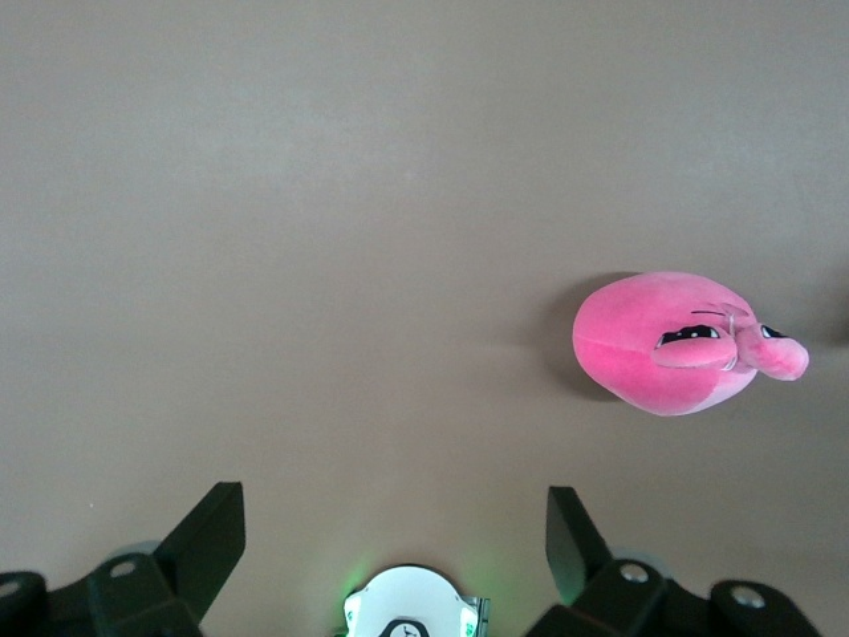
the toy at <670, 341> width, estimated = 16.4 centimeters.
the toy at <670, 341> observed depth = 43.7 centimeters.
